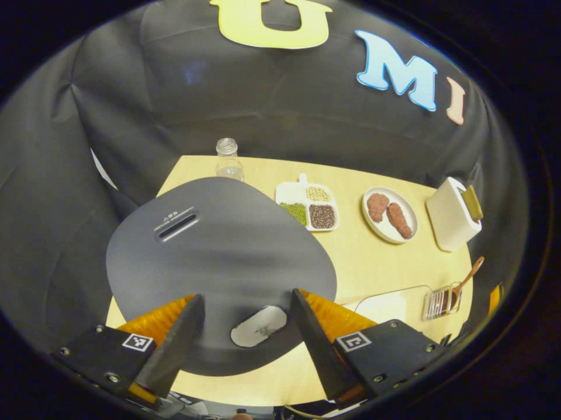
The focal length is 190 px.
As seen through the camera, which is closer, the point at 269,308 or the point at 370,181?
the point at 269,308

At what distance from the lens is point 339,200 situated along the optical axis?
1.726 ft

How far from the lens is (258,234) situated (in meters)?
0.186

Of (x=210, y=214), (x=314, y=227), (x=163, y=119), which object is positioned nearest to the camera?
(x=210, y=214)

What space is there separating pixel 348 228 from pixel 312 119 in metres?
0.398

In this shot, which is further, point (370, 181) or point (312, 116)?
point (370, 181)

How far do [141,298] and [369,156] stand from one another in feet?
2.604

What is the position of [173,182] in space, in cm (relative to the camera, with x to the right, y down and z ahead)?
(-34.3, -10.7, 52.9)

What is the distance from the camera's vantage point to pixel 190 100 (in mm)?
439

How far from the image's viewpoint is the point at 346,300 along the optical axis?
1.111 ft

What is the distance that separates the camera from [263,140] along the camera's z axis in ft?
1.976

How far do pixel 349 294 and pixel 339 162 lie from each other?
1.757ft

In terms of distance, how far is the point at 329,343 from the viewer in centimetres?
7.2

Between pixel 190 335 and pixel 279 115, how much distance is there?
2.040 ft

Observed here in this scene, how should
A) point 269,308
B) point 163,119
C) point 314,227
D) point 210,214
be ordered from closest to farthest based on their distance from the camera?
point 269,308 → point 210,214 → point 314,227 → point 163,119

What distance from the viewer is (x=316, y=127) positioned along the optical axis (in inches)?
22.15

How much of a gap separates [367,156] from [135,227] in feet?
2.471

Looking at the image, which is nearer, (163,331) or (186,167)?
(163,331)

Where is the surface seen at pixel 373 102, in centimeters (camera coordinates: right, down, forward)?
(33.0, -39.8, 46.6)

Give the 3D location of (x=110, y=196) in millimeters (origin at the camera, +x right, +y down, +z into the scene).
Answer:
(-720, -75, 548)

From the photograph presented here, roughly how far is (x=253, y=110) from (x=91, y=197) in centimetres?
72.3

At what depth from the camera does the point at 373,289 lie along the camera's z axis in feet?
1.169

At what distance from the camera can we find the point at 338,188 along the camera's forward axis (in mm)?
563
